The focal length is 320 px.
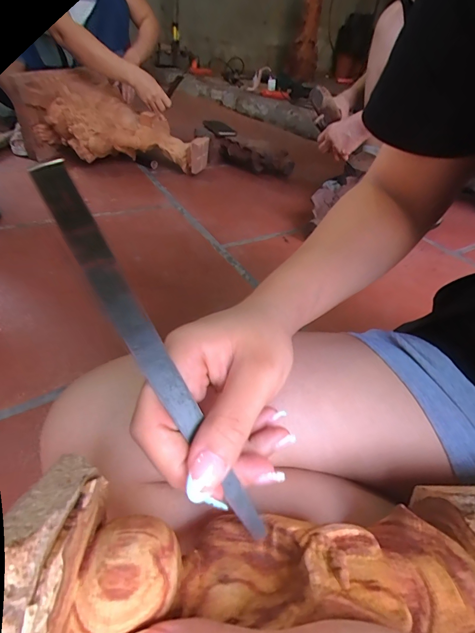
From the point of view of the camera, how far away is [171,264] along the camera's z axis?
63.8cm

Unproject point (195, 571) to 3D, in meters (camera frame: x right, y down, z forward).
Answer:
(-0.017, 0.106, 0.131)

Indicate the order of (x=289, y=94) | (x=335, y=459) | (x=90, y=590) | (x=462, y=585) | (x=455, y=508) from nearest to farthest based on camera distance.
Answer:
1. (x=90, y=590)
2. (x=462, y=585)
3. (x=455, y=508)
4. (x=335, y=459)
5. (x=289, y=94)

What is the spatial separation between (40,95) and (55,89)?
1.98 inches

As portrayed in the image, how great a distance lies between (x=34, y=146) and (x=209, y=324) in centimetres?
114.3

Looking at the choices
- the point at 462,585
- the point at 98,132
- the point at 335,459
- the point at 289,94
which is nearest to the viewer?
the point at 462,585

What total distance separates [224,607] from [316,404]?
121mm

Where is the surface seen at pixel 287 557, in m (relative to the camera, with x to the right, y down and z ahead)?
(0.022, 0.107, 0.142)

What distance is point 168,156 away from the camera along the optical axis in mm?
1029

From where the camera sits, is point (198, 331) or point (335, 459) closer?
point (198, 331)

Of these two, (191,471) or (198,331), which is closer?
(191,471)

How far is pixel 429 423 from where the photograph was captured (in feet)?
0.746

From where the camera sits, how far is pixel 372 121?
0.255m

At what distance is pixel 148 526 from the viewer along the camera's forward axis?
128 millimetres

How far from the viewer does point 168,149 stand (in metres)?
1.004

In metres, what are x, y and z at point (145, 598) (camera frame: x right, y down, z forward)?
(-0.032, 0.099, 0.112)

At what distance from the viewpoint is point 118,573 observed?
0.113m

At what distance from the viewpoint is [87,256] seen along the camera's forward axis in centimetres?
14.1

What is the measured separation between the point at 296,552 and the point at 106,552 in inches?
3.15

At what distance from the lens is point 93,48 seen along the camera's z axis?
0.763 metres

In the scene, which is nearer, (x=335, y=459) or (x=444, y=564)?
(x=444, y=564)

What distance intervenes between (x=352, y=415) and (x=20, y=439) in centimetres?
36.4
